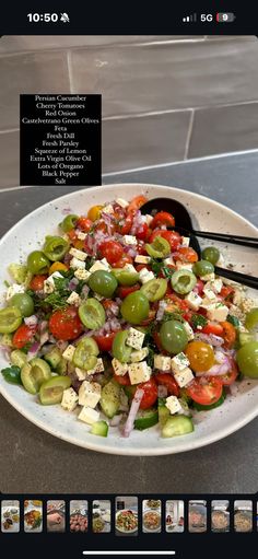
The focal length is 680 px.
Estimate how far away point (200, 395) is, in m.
0.490
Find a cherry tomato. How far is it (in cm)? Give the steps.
Location: (206, 391)
Opposite edges: (187, 393), (222, 387)
Span in pixels = √((222 - 187)² + (393 - 387)²) = 36 px
Actual span ≈ 2.6 cm
Distance = focal length · actual span / span in pixels = 680 · 2.6 / 36 = 49.1 cm
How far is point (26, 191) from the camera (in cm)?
70.8
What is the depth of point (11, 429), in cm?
52.5
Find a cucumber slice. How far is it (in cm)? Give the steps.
Location: (110, 398)
Opposite edges: (109, 418), (112, 381)
Span in pixels = √((112 - 109)² + (418 - 381)²) = 37 px
Actual span ≈ 2.7 cm
Distance = focal length · actual span / span in pixels = 680 · 2.7 / 37 = 49.6 cm
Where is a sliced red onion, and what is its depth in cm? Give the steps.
Location: (132, 412)
Opposite edges: (126, 437), (140, 388)
Span in pixels = √((140 - 126)² + (437 - 388)²) = 51 px
Actual span ≈ 3.6 cm
Distance = focal length · actual span / span in pixels = 680 · 3.6 / 51 = 48.0 cm
